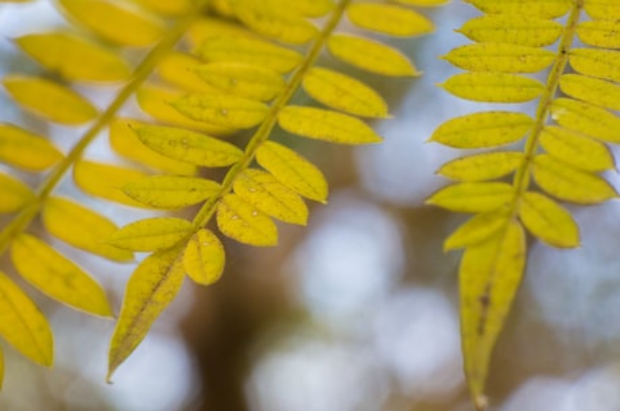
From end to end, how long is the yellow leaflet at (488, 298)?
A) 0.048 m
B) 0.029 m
A
